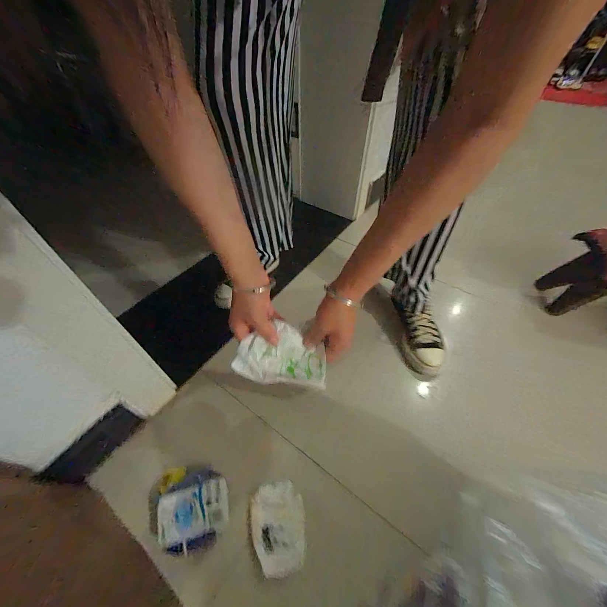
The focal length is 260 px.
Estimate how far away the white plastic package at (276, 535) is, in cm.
42.8
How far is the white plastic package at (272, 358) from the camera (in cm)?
39.2
